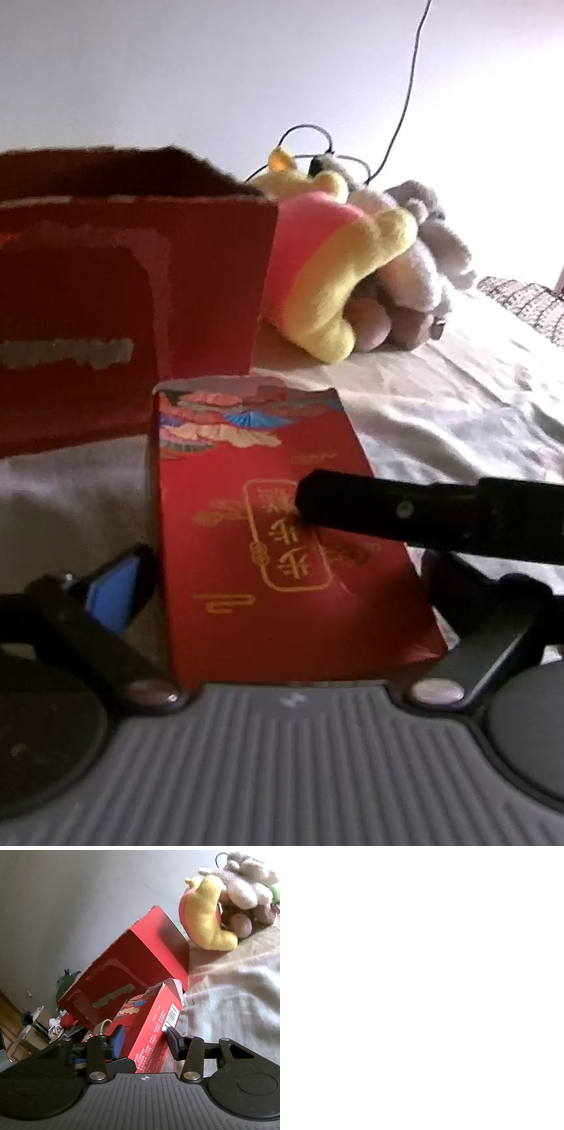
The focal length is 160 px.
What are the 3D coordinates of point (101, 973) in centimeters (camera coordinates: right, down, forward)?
(-6.4, -2.7, 26.0)

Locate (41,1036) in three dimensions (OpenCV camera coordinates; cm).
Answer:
(-79.7, 37.5, 108.5)

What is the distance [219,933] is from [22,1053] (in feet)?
9.367

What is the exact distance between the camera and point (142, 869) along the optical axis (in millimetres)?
581

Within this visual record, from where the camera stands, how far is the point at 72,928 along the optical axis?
88.9 centimetres

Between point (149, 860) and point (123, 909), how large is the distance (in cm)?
28.4

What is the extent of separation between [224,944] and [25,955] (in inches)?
61.74

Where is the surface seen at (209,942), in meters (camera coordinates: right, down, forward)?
(0.105, -0.072, 0.219)

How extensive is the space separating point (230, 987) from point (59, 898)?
1020mm

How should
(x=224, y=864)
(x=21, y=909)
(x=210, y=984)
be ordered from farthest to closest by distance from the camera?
(x=21, y=909), (x=224, y=864), (x=210, y=984)

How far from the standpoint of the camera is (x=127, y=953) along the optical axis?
0.223 metres

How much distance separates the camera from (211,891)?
0.559ft

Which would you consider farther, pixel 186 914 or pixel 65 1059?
pixel 186 914

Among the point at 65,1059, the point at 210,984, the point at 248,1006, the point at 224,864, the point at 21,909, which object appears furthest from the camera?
the point at 21,909

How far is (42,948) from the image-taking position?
1.074 meters

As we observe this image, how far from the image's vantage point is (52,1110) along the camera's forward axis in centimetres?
3.4

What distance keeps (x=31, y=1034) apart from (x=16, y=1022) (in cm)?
157.8

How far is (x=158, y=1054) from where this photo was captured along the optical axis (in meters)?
0.121

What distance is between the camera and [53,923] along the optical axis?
902 millimetres

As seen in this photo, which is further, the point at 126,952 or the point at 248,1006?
the point at 126,952

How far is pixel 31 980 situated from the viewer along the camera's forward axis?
1.417m

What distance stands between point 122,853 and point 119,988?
2.251 feet

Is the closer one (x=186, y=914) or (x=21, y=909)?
(x=186, y=914)
